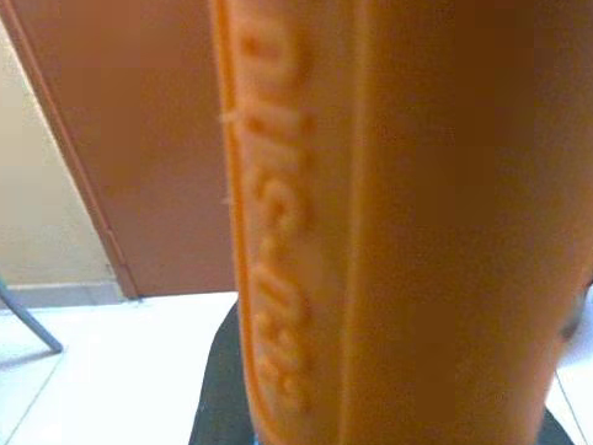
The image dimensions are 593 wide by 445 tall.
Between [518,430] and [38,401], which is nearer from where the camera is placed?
[518,430]

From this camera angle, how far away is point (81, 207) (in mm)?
1230

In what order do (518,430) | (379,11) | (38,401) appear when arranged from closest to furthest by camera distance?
(379,11)
(518,430)
(38,401)

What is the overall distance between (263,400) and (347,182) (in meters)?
0.04

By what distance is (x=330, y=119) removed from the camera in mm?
47

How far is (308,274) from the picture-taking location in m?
0.06

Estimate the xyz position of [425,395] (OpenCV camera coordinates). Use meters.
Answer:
(0.015, 0.020, 0.057)

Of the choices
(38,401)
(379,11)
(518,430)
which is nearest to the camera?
(379,11)

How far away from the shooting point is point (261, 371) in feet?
0.22

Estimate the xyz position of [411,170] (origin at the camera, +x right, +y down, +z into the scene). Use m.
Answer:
(0.011, -0.005, 0.046)

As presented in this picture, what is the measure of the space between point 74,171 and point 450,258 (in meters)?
1.24

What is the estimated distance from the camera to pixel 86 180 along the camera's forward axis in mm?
1176

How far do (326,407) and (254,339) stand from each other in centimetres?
1.3

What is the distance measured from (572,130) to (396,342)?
2.7 centimetres

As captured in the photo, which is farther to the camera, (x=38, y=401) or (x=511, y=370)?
(x=38, y=401)

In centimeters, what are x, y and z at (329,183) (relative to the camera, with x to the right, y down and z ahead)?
(0.3, -0.4, 5.0)

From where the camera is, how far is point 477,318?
0.172 ft

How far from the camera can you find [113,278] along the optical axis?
1.34 metres

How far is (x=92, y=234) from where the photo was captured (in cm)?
127.2

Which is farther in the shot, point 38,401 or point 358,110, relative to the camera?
point 38,401

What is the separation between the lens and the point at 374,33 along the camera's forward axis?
0.04m
